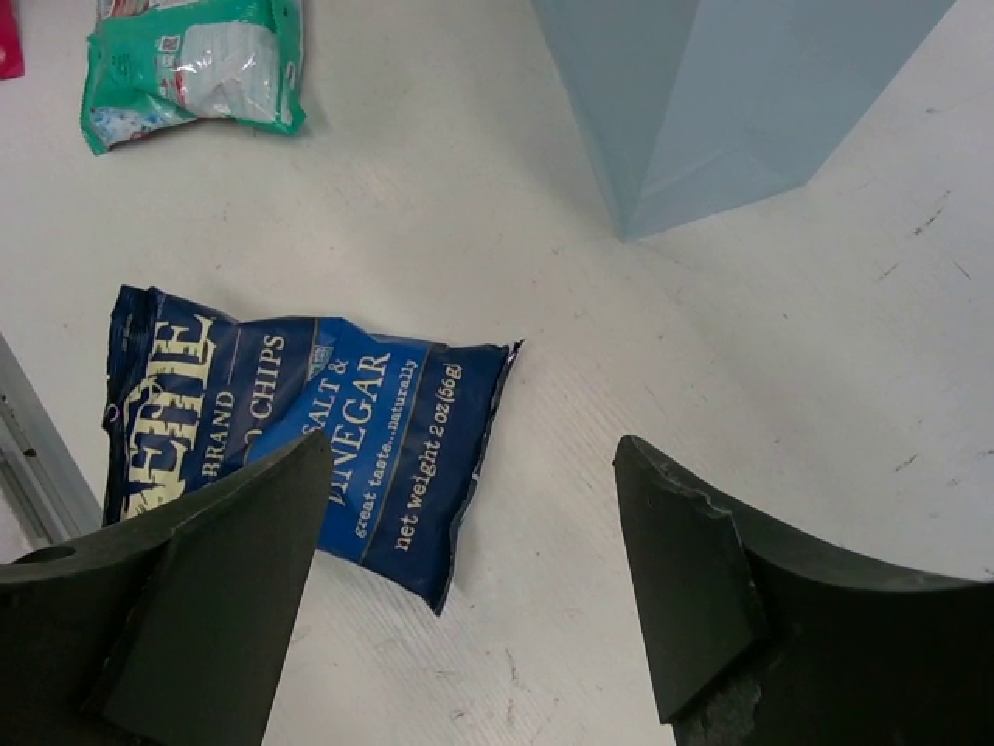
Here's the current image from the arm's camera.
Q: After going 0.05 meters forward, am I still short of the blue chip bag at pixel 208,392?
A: yes
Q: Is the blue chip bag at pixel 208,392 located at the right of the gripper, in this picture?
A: no
